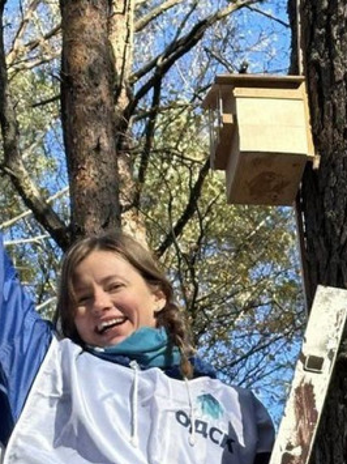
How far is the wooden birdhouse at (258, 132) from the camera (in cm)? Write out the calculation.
Endpoints: (258, 74), (258, 205)
Real size ≈ 25.3 cm
Size in the image = 205 - 74 = 131 px
Focal length ≈ 1160 px
Distance from the camera = focal length × real size / size in the image = 1160 × 25.3 / 131 = 224.0 cm
